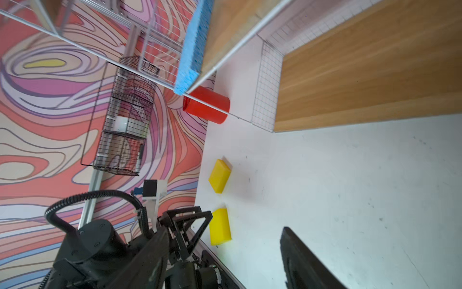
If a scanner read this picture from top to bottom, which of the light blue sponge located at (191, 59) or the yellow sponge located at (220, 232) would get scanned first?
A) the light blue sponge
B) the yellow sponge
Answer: A) the light blue sponge
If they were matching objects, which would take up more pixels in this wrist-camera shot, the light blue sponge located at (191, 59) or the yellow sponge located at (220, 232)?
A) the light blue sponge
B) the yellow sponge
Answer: A) the light blue sponge
